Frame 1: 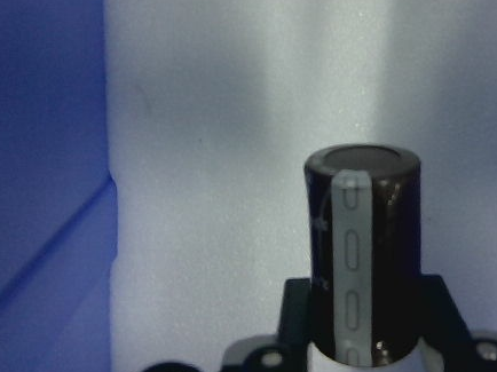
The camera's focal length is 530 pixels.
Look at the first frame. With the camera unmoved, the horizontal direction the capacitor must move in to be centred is left.
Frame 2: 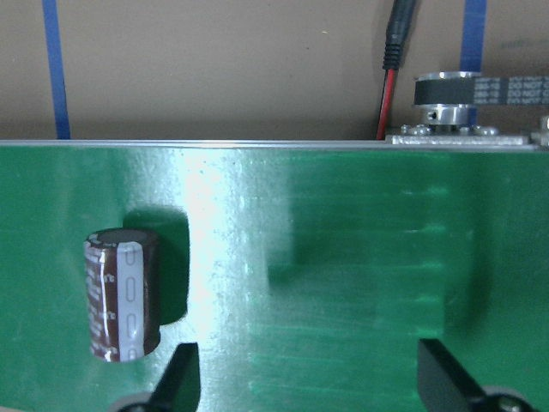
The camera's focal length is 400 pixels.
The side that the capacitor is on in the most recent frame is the left.
